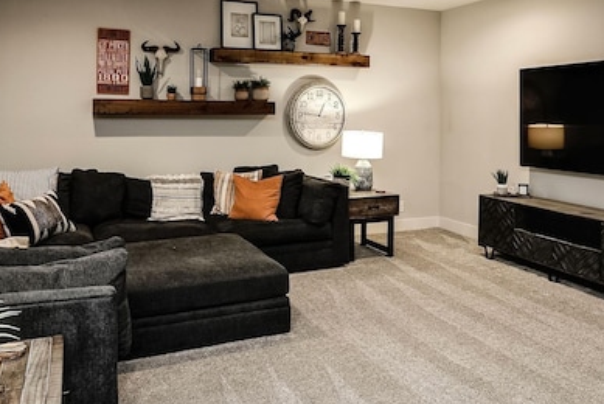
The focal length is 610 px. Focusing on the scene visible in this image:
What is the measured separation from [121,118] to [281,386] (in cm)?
340

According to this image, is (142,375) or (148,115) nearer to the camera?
(142,375)

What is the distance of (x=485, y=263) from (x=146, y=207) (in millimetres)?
3047

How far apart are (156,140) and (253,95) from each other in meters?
1.04

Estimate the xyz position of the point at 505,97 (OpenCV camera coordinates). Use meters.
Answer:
(2.03, -1.05, 6.02)

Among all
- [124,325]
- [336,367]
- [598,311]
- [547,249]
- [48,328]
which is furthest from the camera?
[547,249]

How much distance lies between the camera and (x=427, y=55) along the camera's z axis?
6876mm

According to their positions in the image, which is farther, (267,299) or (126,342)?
(267,299)

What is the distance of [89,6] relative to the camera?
5.37 m

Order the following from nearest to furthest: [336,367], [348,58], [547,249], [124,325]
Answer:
[124,325] → [336,367] → [547,249] → [348,58]

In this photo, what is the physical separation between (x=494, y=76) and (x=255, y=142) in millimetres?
2526

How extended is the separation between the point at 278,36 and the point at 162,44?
1.15 metres

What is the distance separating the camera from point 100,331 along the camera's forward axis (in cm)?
223

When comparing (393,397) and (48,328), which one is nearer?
(48,328)

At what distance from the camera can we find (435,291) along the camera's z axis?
15.4 feet

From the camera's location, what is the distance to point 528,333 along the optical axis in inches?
149

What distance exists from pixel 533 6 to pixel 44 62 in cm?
446

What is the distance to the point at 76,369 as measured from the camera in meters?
2.22

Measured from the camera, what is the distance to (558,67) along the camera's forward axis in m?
5.19

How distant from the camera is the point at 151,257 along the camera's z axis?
3858 mm

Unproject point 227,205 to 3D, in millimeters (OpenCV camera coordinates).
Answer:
(-651, 32, 5336)

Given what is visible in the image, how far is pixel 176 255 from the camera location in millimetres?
3898

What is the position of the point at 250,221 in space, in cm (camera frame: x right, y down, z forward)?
(-43, 16, 511)
